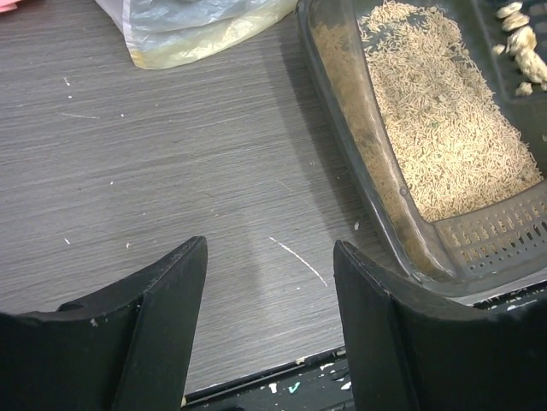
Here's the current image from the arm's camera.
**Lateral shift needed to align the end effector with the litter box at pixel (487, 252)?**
For the litter box at pixel (487, 252): 19.3 cm right.

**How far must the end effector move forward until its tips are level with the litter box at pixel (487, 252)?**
7.6 cm more.

